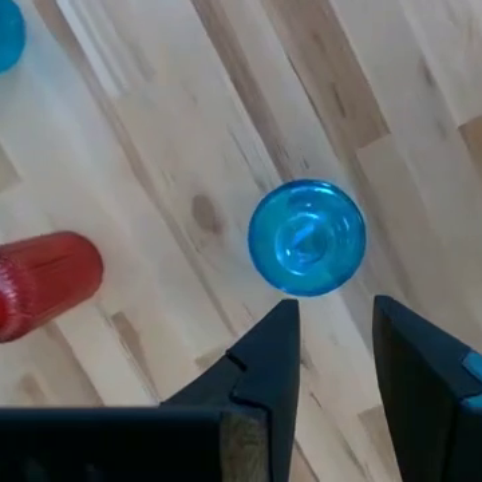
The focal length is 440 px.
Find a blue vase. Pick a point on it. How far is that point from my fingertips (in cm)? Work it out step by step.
Where the fingertips would meet: at (337, 314), depth ~ 10.9 cm
Blue vase: at (308, 237), depth ~ 24.2 cm
Forward = object depth - fingertip depth = 24.2 - 10.9 = 13.3 cm
Right of the fingertips ~ -0.3 cm
Down from the fingertips ~ -2.0 cm
Total distance = sqrt(forward**2 + right**2 + down**2) = sqrt(13.3**2 + (-0.3)**2 + (-2.0)**2) = 13.5 cm
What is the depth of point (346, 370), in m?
0.35
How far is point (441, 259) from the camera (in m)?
0.33
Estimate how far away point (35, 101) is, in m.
0.33
